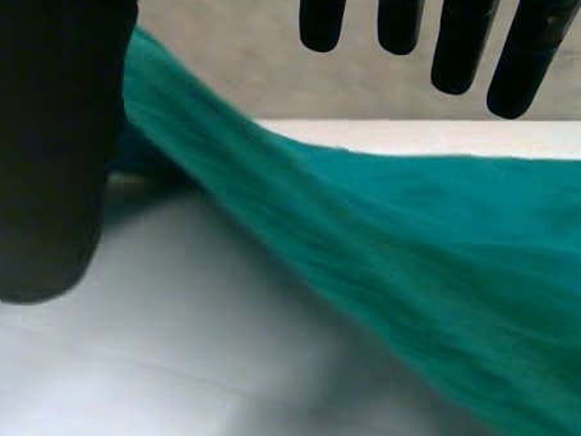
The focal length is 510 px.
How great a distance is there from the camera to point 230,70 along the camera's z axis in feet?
2.563

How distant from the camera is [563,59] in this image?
1.864 ft

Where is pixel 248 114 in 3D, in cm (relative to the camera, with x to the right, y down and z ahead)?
(-6.6, -16.2, 79.3)

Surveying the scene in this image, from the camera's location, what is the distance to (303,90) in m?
0.737

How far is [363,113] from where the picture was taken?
2.315ft

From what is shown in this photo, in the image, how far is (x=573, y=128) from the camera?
55.0cm

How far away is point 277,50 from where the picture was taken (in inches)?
28.84

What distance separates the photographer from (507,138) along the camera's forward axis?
53.0 centimetres

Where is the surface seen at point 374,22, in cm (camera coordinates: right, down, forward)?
(11.0, -25.5, 65.4)

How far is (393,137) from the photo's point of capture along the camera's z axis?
60.8 cm

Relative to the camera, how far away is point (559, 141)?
50.2cm
